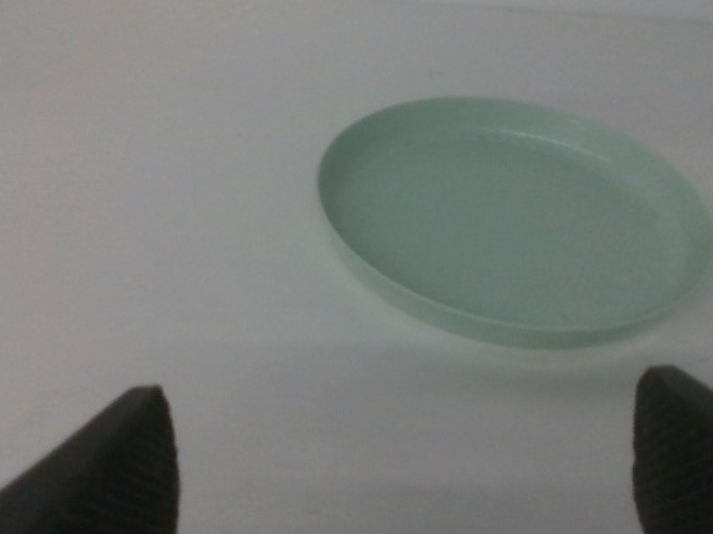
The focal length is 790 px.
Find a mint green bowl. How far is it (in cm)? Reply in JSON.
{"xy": [521, 227], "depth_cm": 37.7}
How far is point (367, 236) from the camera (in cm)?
35.9
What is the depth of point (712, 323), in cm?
33.8
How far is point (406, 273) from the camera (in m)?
0.342
